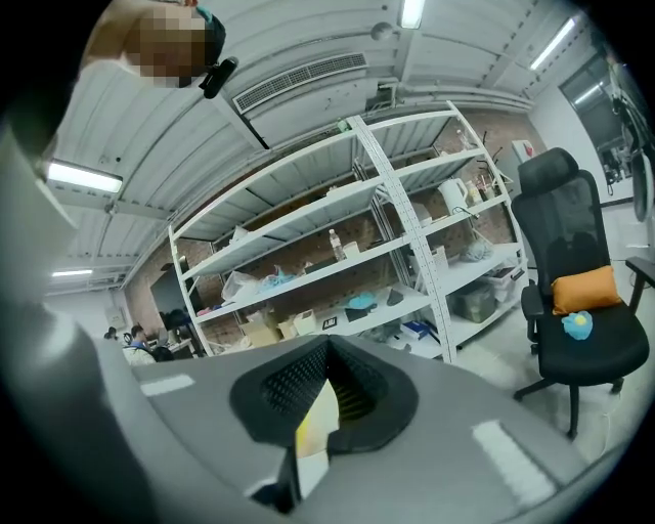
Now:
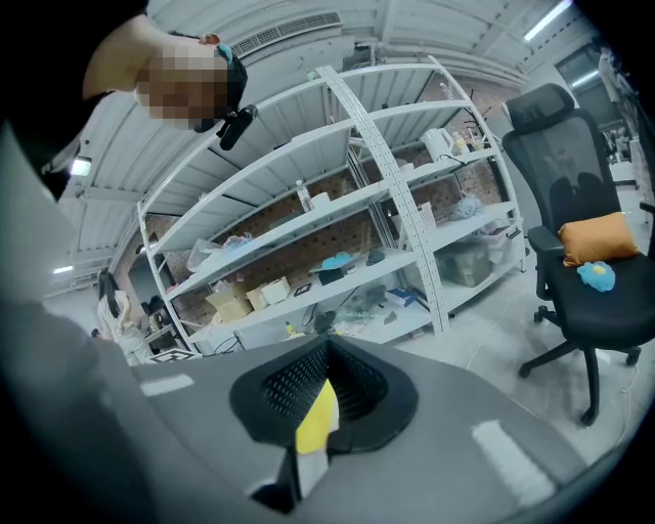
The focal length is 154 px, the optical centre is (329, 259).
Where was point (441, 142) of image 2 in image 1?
[456, 193]
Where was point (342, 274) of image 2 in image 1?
[366, 313]
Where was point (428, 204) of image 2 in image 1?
[442, 247]
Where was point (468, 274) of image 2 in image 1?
[475, 312]
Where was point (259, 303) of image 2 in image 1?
[289, 333]
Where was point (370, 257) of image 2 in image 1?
[391, 298]
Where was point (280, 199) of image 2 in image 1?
[307, 235]
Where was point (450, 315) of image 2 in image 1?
[458, 348]
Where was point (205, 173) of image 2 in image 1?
[238, 207]
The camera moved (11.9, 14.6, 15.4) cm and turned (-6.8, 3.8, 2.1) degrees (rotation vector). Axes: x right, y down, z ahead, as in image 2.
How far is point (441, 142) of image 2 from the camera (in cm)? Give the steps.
In image 1: (456, 193)
Lens distortion: too large to triangulate
Estimated depth: about 75.2 cm
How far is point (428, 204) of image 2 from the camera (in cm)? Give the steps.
In image 1: (442, 247)
Lens distortion: too large to triangulate
Estimated depth: about 98.1 cm
